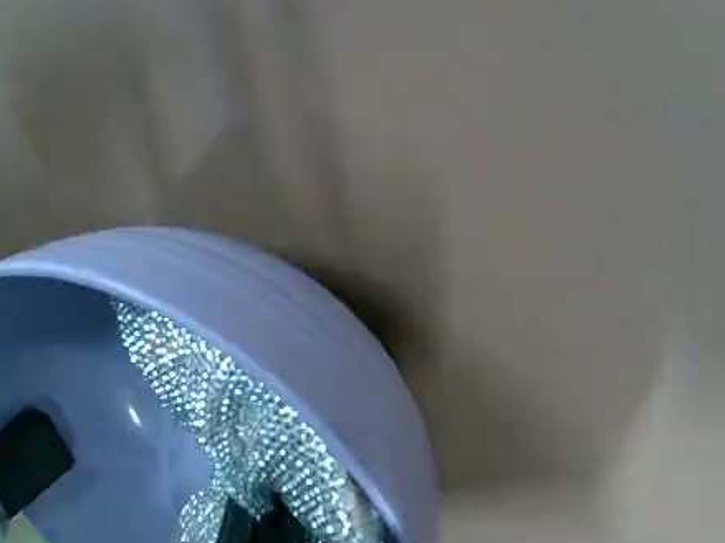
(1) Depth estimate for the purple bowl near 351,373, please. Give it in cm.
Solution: Seen from the camera, the purple bowl near 351,373 lies at a depth of 11.5 cm.
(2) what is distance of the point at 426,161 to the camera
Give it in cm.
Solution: Looking through the camera, the point at 426,161 is about 13.6 cm away.
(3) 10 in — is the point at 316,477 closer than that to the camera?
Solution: Yes.
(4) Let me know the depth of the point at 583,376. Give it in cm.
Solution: Measured from the camera, the point at 583,376 is 14.7 cm away.
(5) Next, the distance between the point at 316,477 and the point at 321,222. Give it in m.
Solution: The point at 316,477 and the point at 321,222 are 0.060 m apart.
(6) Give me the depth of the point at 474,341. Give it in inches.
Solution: In this image, the depth of the point at 474,341 is roughly 6.1 in.
